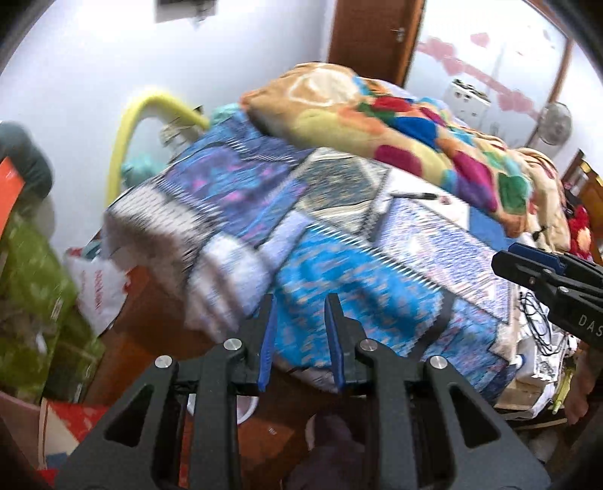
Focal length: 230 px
What distance is the point at (152, 111) from the camera at? A rough figure will do. -> 79 cm
The point at (265, 282) — depth? A rough figure will do. -> 33 cm
From the camera's point of view, is the point at (398, 103) more than 50 cm away? (Y/N) -> Y
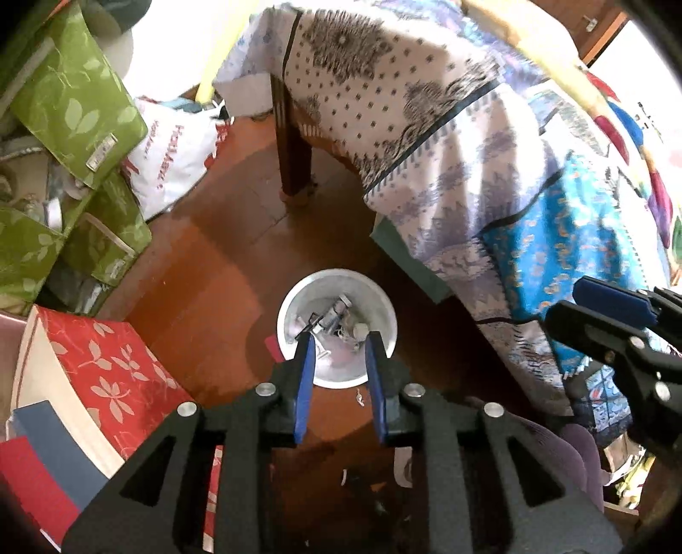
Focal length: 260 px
What distance is the point at (513, 250) from the camera at? A rough figure will do. -> 22 cm
The point at (484, 243) — depth? A rough figure will do. -> 24 cm
From the camera's point of view, is the point at (340, 116) more than 60 cm away? (Y/N) -> N
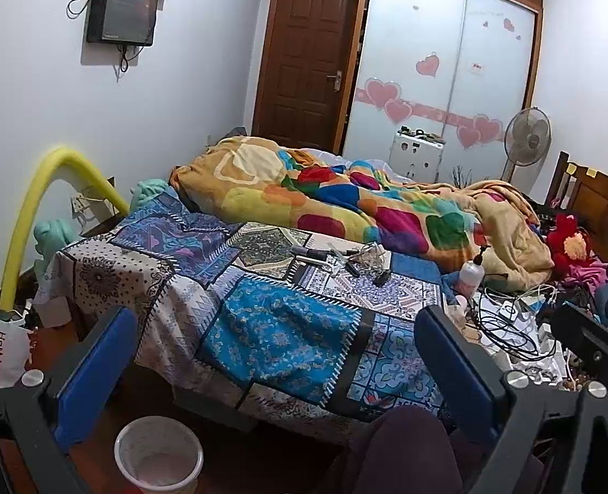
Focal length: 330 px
What distance is the point at (366, 118) from the camera at? A rough figure will do. -> 246 cm
The point at (60, 68) — depth? A rough figure will do. -> 88 cm
From the camera's point of view, is the point at (318, 11) more than 200 cm away? (Y/N) -> Y
